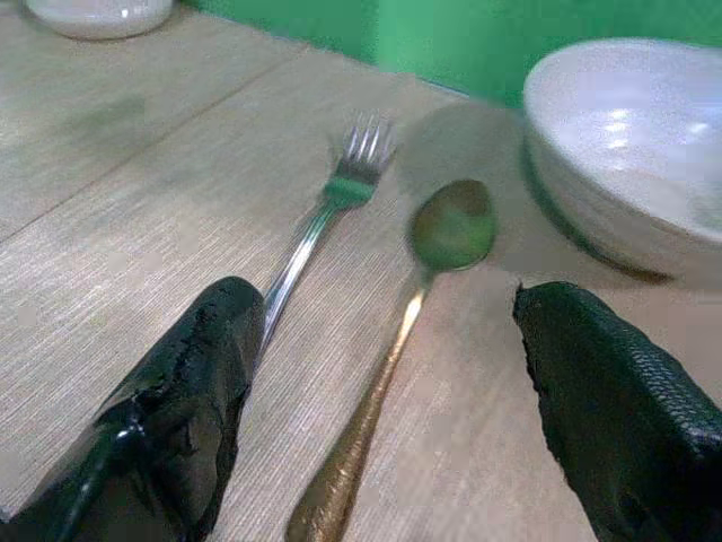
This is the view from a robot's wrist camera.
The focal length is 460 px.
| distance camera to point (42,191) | 237mm |
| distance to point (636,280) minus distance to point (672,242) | 55mm |
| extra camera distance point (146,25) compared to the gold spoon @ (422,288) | 146mm |
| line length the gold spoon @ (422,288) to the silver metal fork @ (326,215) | 64mm |
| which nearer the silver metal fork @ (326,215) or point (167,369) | Point (167,369) |
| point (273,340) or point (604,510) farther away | Point (273,340) |
